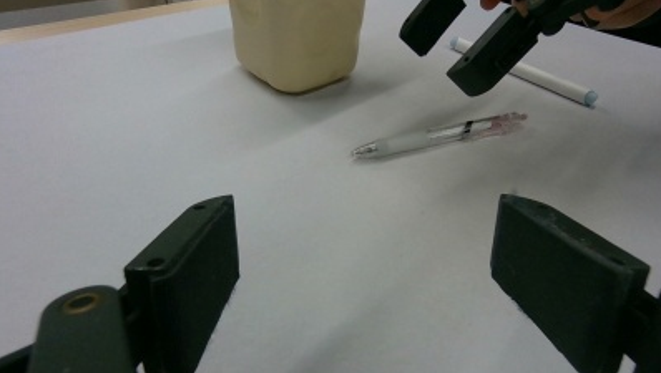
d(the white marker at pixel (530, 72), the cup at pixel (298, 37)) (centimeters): 22.6
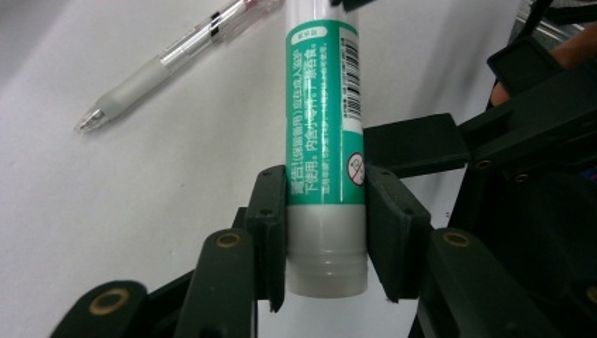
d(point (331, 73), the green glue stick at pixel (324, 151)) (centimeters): 2.1
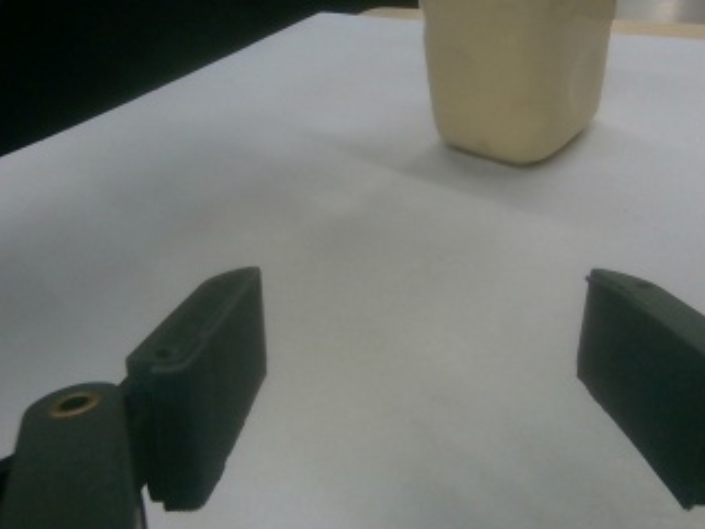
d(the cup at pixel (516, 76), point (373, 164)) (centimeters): 10.8
